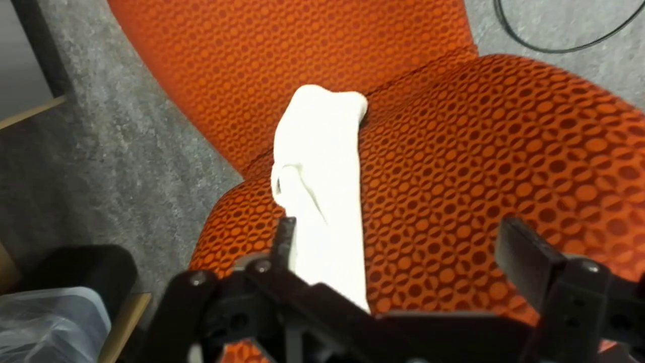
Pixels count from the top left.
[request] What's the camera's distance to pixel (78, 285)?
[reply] Roughly 1277 mm from the viewpoint.
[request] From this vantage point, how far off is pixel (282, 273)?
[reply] It's roughly 112 mm from the lens.
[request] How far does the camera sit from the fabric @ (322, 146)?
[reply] Approximately 457 mm.
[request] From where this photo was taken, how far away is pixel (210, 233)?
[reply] I'd say 473 mm.
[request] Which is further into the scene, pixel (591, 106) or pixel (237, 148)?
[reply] The farther one is pixel (237, 148).
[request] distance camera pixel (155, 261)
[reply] 1519 mm, roughly.
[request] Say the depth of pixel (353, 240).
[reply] The depth is 364 mm.
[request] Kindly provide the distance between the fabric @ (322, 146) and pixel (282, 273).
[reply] Close to 352 mm.
